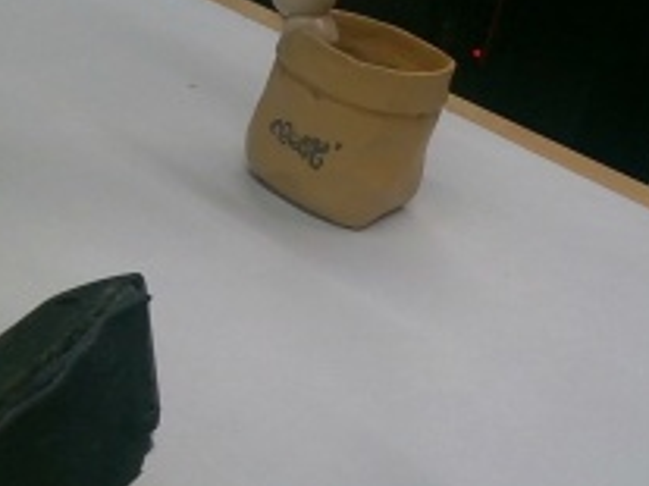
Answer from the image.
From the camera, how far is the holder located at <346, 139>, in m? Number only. 0.290
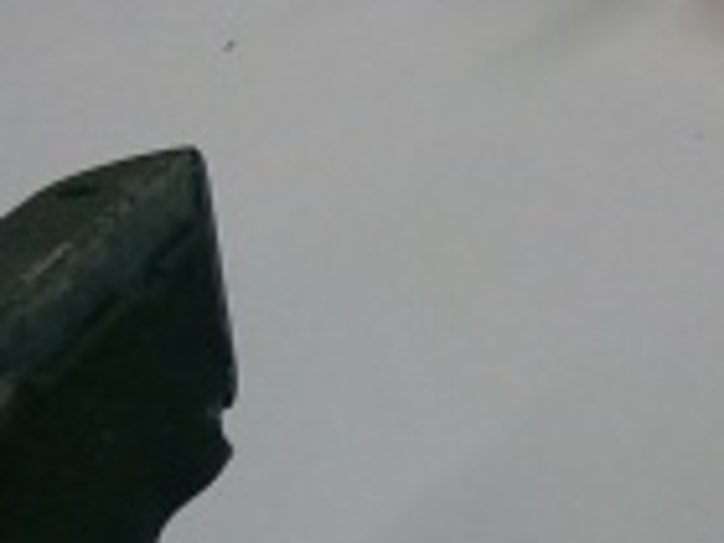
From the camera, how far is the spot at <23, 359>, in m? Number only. 0.080
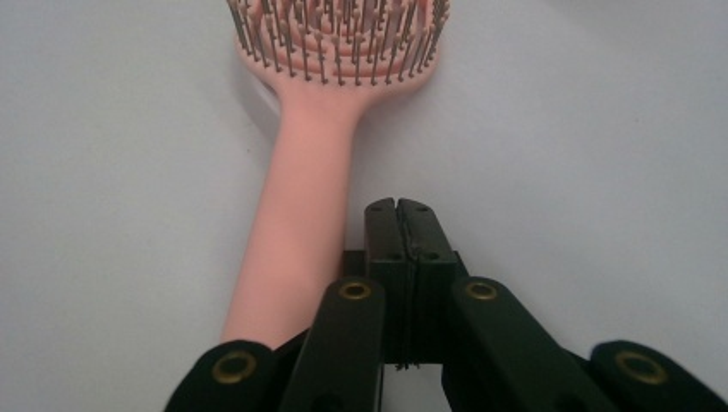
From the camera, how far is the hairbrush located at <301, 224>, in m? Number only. 0.091
